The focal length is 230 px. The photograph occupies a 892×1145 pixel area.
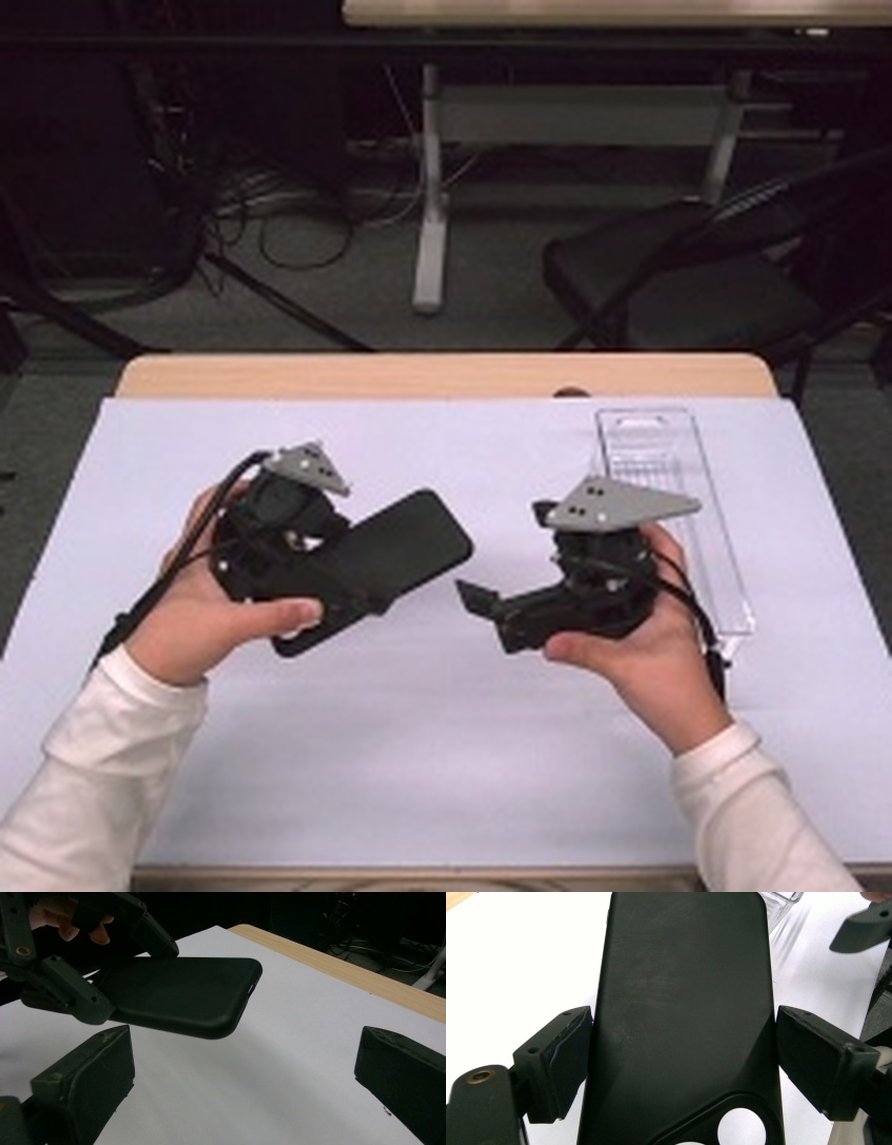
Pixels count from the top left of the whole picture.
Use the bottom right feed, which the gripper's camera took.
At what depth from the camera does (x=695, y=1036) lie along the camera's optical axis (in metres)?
0.09

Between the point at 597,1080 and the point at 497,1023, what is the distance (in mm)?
213

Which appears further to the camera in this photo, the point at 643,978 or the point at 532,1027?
the point at 532,1027

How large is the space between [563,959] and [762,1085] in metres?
0.26

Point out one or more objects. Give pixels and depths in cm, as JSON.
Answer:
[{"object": "matte black phone case", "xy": [682, 1013], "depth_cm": 8.9}]

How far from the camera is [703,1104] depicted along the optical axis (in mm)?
80

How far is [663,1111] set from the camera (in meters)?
0.08

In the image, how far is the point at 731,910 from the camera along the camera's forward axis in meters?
0.10

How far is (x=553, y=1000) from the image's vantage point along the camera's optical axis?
24.7 cm

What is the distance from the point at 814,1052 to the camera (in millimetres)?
70

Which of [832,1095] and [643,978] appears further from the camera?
[643,978]

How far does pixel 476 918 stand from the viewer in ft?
0.90

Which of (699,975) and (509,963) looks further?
(509,963)

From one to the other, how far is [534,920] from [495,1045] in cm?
15.9

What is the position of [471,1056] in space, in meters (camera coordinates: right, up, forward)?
(-0.188, -0.037, 0.216)

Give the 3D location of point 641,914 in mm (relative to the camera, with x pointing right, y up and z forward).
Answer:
(-12, 44, 98)

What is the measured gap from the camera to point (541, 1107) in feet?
0.22

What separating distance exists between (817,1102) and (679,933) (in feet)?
0.26
